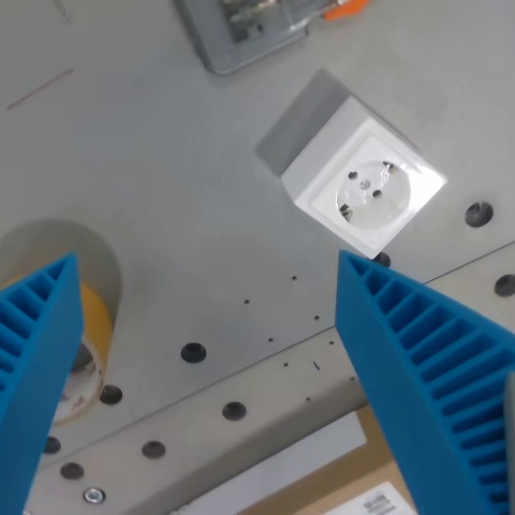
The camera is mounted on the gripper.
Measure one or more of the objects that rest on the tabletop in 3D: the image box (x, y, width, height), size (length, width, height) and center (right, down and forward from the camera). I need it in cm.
1. white power socket: [281, 97, 165, 161], [6.3, 6.2, 5.1], [5.8, -4.8, 38.5] cm

